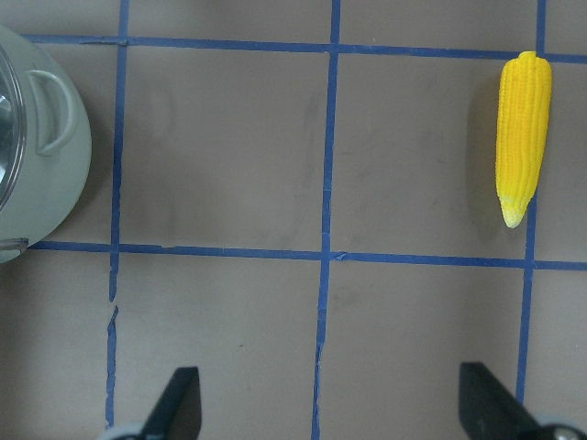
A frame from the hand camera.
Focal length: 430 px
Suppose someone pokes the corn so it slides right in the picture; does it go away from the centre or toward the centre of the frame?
Away from the centre
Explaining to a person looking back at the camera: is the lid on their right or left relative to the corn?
Right
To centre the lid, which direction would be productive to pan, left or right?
Left
